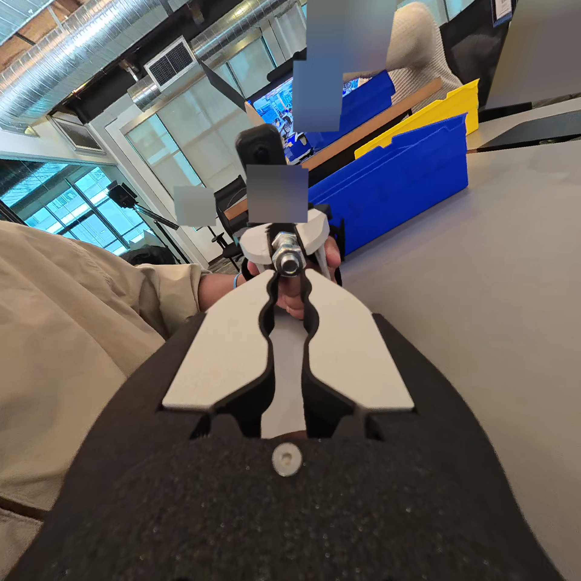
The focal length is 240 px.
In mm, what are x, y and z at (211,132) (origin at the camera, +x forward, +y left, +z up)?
(4419, 1429, 2855)

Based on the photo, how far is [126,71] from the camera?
348.8 centimetres

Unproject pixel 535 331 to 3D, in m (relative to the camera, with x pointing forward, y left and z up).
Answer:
(0.166, -0.167, -0.028)

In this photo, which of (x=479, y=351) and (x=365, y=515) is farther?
(x=479, y=351)

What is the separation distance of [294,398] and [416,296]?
0.523 ft

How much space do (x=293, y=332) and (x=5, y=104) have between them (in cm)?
407.9

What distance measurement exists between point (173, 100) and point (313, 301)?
18.268ft

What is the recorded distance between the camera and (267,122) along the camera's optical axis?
3452 millimetres

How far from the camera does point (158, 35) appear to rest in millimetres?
3283

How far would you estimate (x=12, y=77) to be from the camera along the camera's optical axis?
7.830ft

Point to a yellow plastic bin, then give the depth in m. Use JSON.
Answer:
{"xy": [440, 110], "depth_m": 0.578}

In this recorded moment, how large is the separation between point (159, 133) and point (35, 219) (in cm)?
239.6

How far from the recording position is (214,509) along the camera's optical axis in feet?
0.140

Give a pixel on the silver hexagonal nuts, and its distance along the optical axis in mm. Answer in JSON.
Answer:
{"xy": [287, 251], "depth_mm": 132}

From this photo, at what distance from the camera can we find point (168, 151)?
14.529ft

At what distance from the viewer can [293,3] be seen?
363.3 cm

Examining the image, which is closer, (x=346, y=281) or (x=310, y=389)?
(x=310, y=389)

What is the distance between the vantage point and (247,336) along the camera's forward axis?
8.4 centimetres

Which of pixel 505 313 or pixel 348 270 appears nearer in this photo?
pixel 505 313
